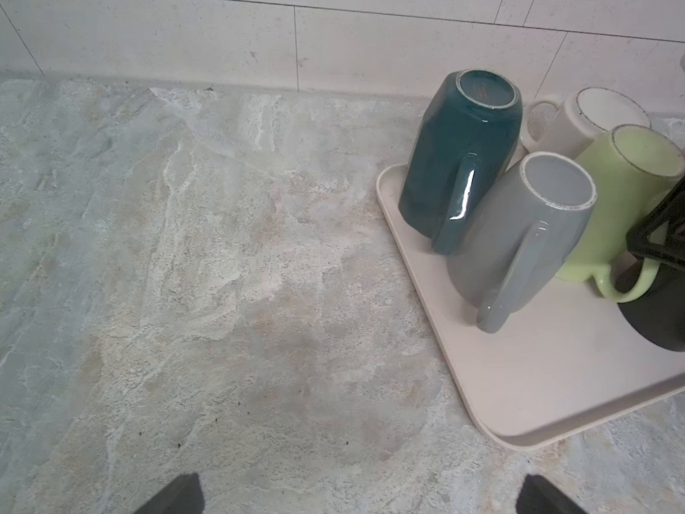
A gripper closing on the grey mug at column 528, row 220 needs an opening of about 7 cm.
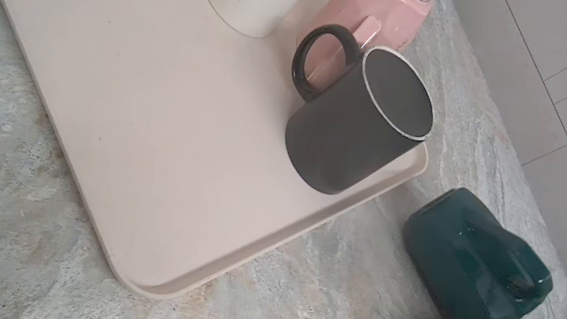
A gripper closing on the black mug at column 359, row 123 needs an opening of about 11 cm.
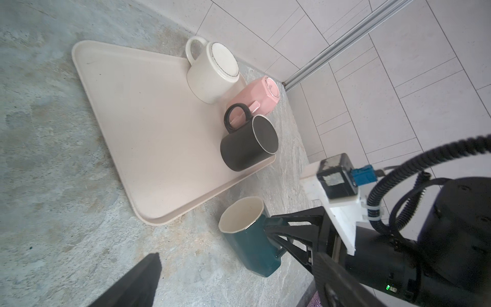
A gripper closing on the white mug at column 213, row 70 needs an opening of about 12 cm.
